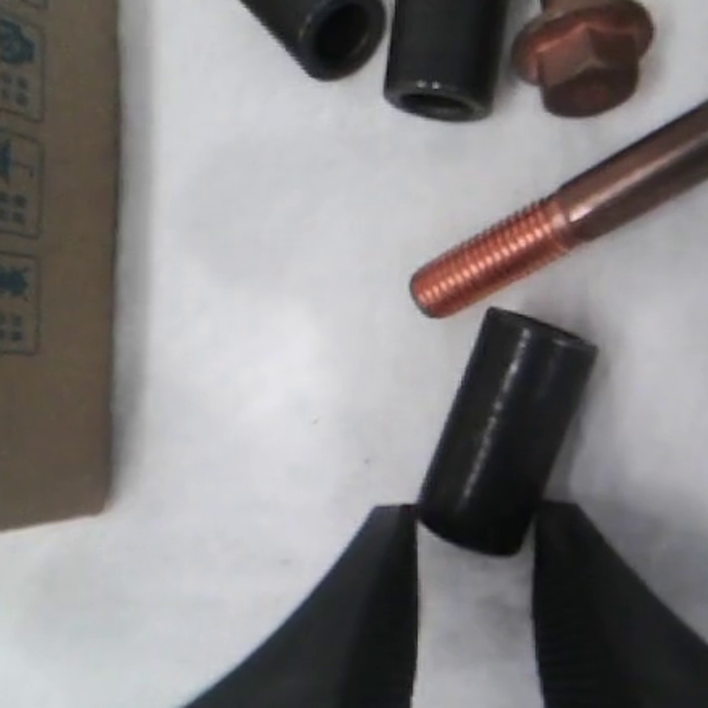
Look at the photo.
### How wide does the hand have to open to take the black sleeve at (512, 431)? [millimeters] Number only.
18

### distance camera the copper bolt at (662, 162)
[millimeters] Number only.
120

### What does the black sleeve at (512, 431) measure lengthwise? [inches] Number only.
1.4

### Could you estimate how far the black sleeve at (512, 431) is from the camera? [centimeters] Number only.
11.9

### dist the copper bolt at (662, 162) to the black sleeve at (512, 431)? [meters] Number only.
0.046

